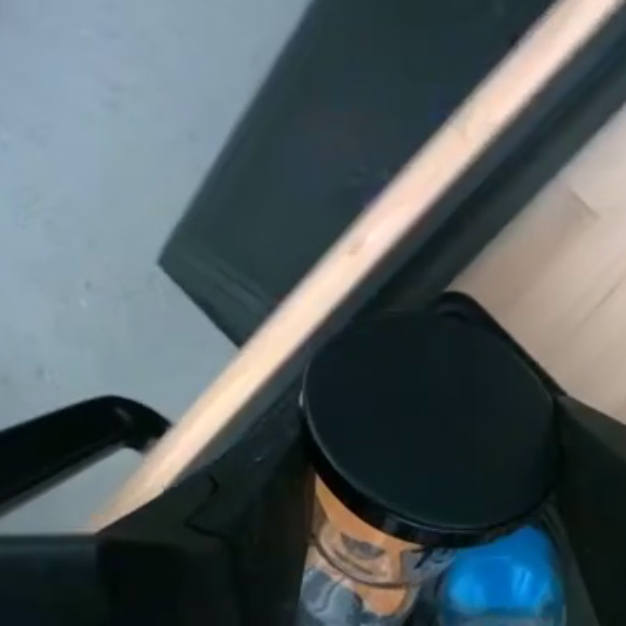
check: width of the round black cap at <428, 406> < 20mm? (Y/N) N
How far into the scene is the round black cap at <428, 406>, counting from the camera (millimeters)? 96mm
